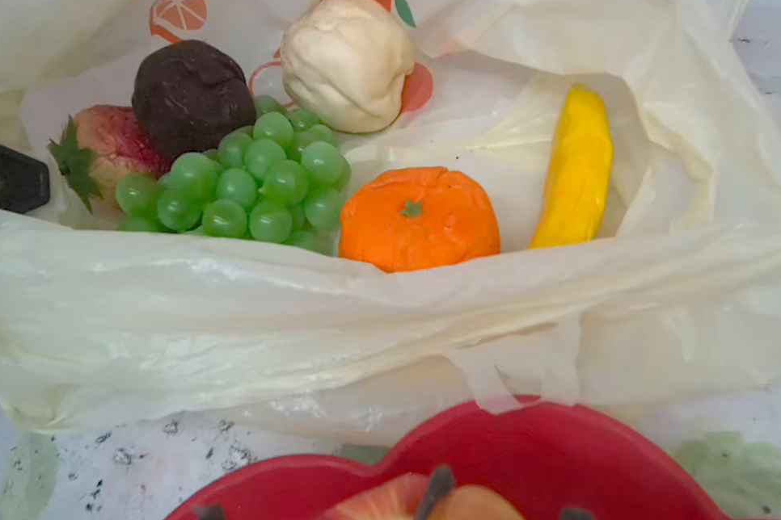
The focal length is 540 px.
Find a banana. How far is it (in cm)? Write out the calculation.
Pixel: (578, 168)
Edge pixels: (549, 165), (610, 178)
Span in the image = √((610 - 549)² + (178 - 165)²) = 62 px
Actual span ≈ 2.6 cm
Distance from the camera = focal length × actual span / span in the image = 540 × 2.6 / 62 = 22.6 cm
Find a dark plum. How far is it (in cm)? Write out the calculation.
Pixel: (192, 98)
Edge pixels: (137, 118), (243, 75)
Span in the image = √((243 - 137)² + (118 - 75)²) = 114 px
Actual span ≈ 5.4 cm
Distance from the camera = focal length × actual span / span in the image = 540 × 5.4 / 114 = 25.6 cm
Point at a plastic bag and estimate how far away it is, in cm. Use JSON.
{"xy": [222, 324], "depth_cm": 15.7}
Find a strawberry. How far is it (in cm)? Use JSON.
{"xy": [113, 148], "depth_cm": 26.9}
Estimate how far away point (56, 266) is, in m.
0.155
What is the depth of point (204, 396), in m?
0.161
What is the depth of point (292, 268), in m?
0.152
